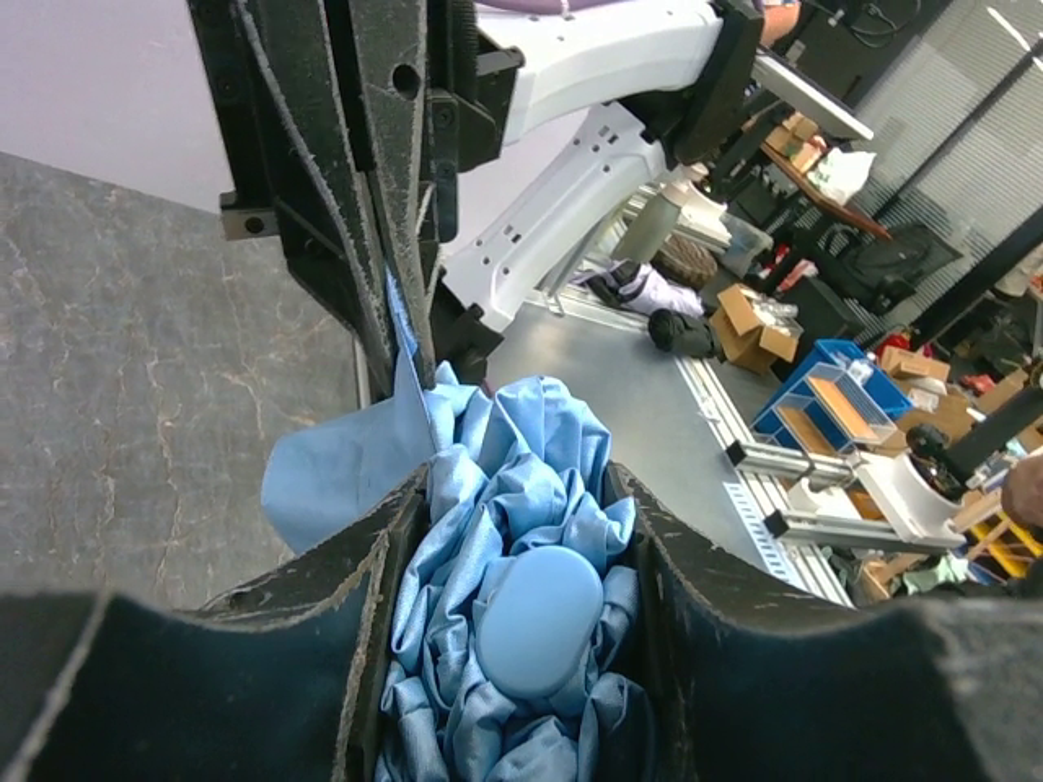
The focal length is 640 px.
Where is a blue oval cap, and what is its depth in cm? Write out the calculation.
Location: (538, 623)
Edges: (508, 694), (568, 549)
Apparent span = sqrt((568 - 508)^2 + (694 - 549)^2) = 157 px
Real span: about 2.1 cm
Distance = focal length * real span / apparent span = 640 * 2.1 / 157 = 8.6 cm
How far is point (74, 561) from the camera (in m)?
0.386
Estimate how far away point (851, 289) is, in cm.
367.7
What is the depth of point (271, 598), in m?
0.073
